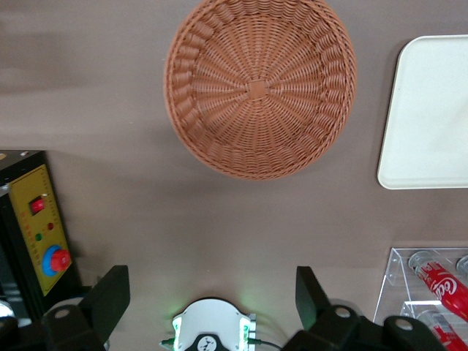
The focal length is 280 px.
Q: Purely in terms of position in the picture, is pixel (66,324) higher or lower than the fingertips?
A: In the picture, pixel (66,324) appears lower than the fingertips.
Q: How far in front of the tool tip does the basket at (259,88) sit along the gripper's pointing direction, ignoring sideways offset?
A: 339 mm or so.
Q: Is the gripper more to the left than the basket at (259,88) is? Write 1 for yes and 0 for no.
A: 1
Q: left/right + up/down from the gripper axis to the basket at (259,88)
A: It's 53 mm right and 150 mm up in the gripper's frame.
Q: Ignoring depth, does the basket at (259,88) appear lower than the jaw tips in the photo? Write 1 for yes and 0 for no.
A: 0.
